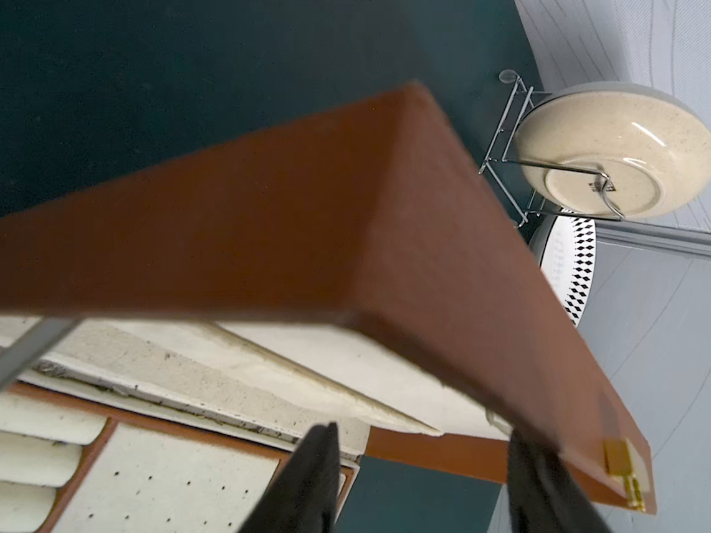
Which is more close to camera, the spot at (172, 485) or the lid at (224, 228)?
lid at (224, 228)
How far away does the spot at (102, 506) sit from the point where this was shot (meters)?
0.191
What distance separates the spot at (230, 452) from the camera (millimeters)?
224
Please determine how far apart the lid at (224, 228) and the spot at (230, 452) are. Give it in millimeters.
194
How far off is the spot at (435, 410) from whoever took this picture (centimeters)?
20.8
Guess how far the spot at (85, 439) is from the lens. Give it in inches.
7.2
